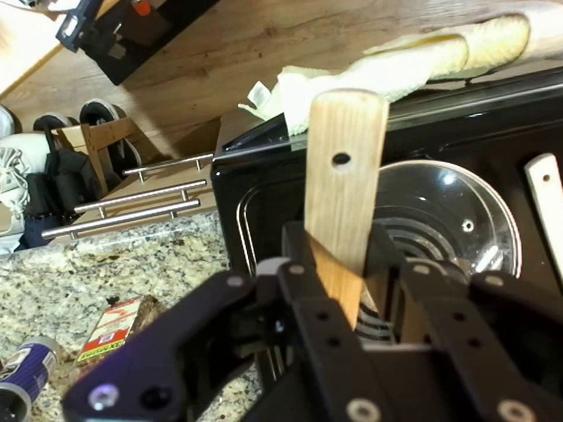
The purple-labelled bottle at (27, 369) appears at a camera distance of 41.6 cm.
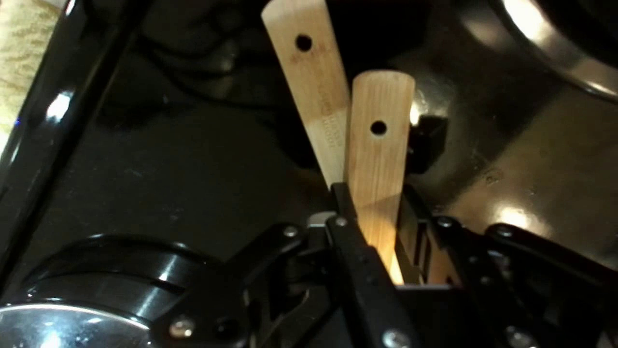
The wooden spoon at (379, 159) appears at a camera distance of 15.5 cm.
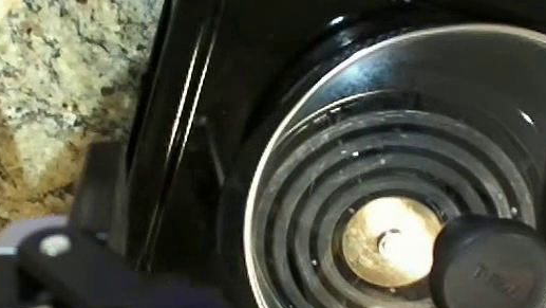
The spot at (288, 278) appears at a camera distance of 42.8 cm.
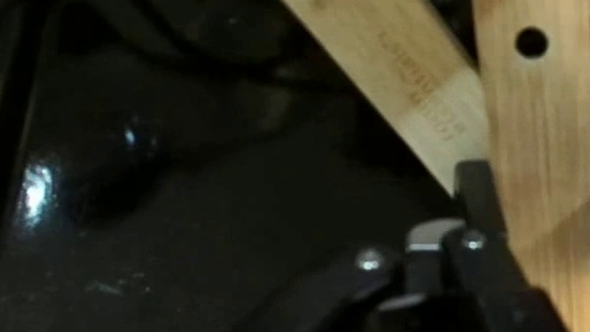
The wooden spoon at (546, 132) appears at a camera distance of 15.0 cm.
